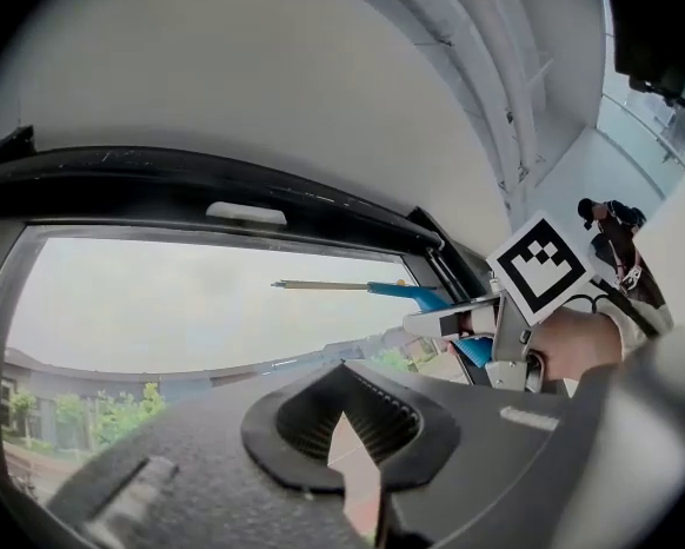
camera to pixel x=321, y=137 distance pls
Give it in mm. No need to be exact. The camera's distance to pixel x=321, y=137 comes out to 245 mm.
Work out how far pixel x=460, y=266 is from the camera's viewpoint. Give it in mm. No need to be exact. The distance from the camera to pixel x=460, y=266 is 381 mm.
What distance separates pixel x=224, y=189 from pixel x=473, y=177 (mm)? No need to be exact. The distance of pixel x=224, y=189 from pixel x=473, y=177 is about 634 mm.
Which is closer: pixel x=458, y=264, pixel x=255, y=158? Between pixel x=458, y=264 and pixel x=255, y=158, the one more in the foreground is pixel x=255, y=158.
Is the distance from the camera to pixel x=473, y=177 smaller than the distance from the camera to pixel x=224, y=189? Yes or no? no
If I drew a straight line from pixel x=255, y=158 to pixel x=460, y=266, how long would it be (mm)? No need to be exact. Between pixel x=255, y=158 and pixel x=460, y=266, the distance is 474 mm.
